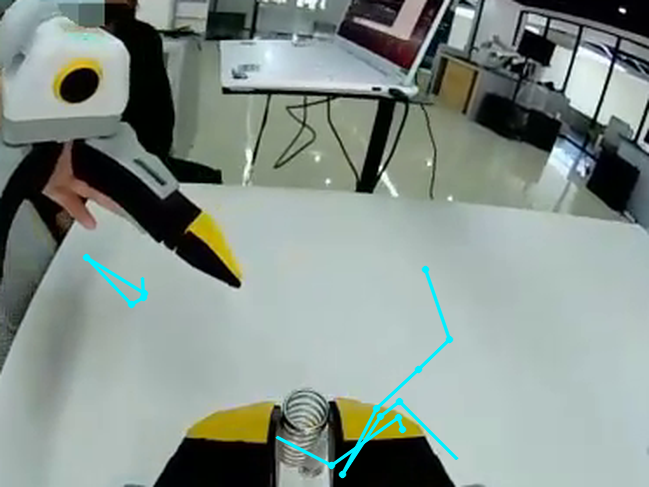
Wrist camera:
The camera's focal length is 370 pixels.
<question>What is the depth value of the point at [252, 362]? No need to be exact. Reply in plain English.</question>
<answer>The z-distance from the camera to the point at [252, 362] is 0.26m.</answer>
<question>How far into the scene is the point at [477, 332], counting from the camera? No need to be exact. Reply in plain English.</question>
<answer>The point at [477, 332] has a depth from the camera of 0.33m.</answer>
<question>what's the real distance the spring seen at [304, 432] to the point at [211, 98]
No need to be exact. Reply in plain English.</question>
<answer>A string stretched from the spring seen at [304, 432] to the point at [211, 98] would measure 3.55m.</answer>
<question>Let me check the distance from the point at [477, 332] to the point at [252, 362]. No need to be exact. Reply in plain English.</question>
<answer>The estimated distance from the point at [252, 362] to the point at [477, 332] is 0.21m.</answer>
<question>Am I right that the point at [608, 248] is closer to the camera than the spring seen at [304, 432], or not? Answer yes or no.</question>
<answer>no</answer>
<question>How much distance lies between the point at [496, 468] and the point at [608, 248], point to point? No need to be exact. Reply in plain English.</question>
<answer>The point at [608, 248] lies at a distance from the point at [496, 468] of about 0.58m.</answer>
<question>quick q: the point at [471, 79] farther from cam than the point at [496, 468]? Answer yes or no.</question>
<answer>yes</answer>
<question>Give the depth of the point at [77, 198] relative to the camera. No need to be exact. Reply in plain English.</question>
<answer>In this image, the depth of the point at [77, 198] is roughly 0.23m.</answer>
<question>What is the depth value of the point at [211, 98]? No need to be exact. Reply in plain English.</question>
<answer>The point at [211, 98] is at a depth of 3.19m.</answer>
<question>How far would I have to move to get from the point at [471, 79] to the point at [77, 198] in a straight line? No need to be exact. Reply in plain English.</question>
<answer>The Euclidean distance from the point at [471, 79] to the point at [77, 198] measures 5.15m.</answer>
